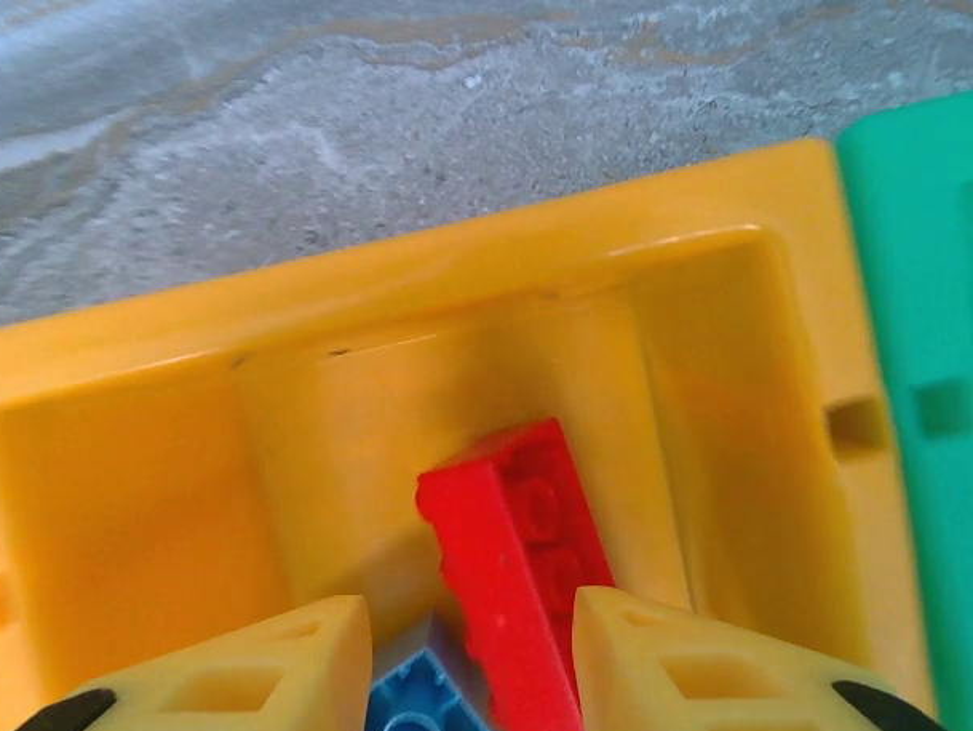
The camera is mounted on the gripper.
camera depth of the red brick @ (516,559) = 4.7in.
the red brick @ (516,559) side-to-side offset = 0.4in to the right.
